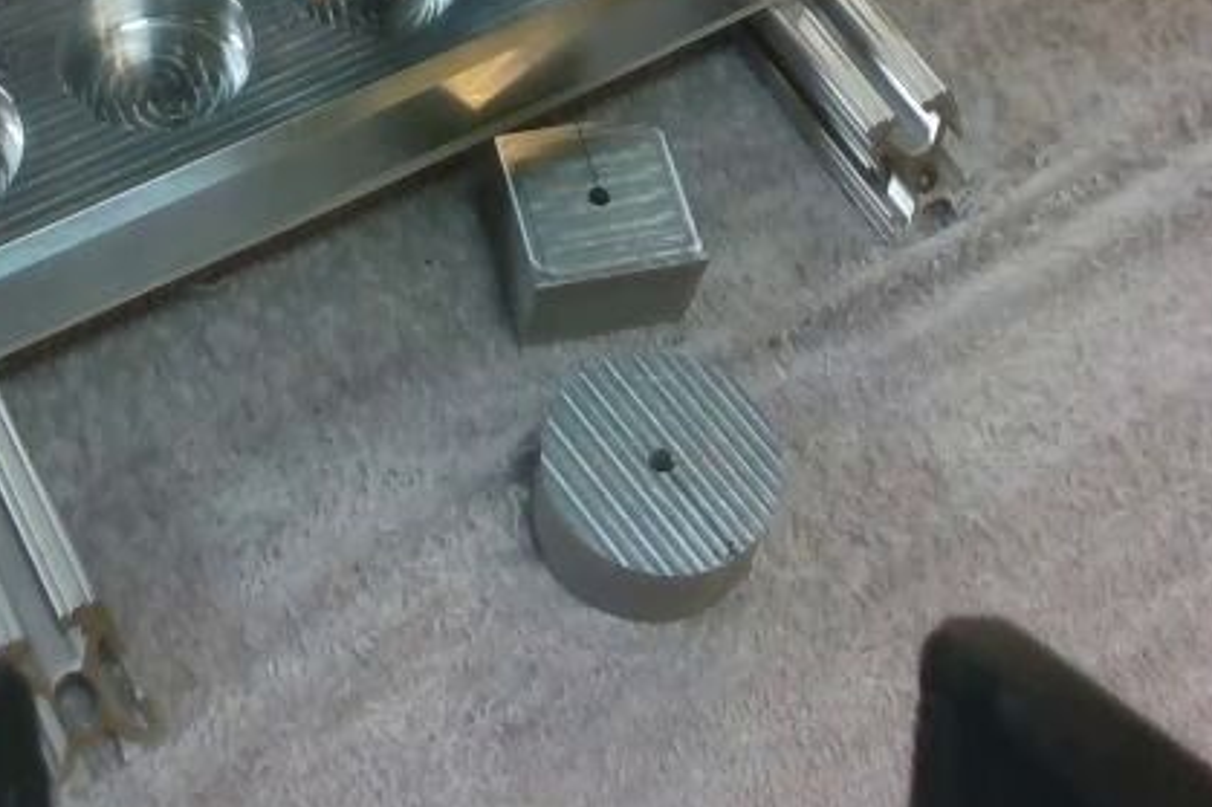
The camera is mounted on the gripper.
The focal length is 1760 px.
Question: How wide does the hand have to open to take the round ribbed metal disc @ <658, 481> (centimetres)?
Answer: 4.7 cm

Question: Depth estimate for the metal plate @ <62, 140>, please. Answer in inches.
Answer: 14.1 in

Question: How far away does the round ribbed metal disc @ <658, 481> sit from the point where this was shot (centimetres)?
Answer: 35.5 cm

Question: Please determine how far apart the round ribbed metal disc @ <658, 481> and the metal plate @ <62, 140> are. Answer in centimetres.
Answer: 13.9 cm

